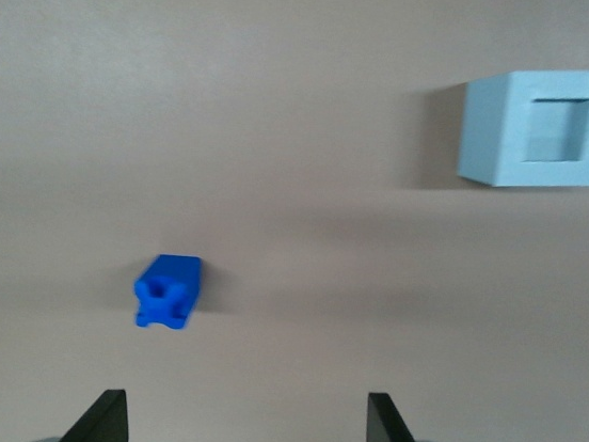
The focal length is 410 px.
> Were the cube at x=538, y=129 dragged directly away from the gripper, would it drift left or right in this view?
right
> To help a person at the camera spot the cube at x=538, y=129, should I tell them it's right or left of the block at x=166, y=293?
right
